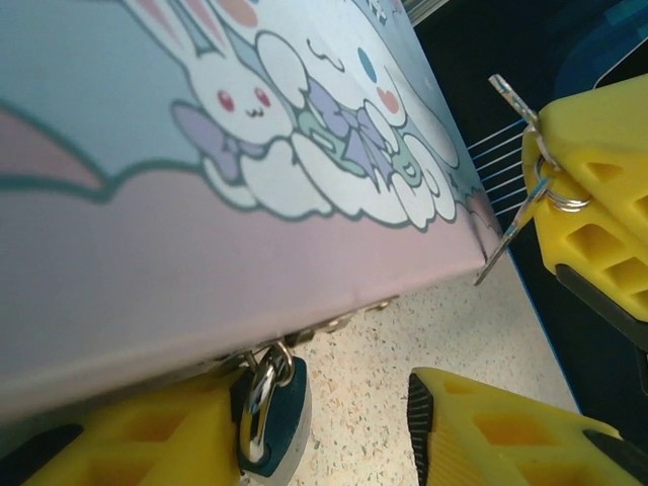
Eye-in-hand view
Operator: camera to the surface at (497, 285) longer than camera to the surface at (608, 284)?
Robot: Yes
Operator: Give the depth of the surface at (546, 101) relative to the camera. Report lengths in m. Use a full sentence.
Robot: From where the picture was taken, the surface at (546, 101) is about 0.545 m away.
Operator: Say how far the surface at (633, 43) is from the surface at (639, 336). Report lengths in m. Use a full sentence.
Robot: The Euclidean distance from the surface at (633, 43) to the surface at (639, 336) measures 0.560 m.
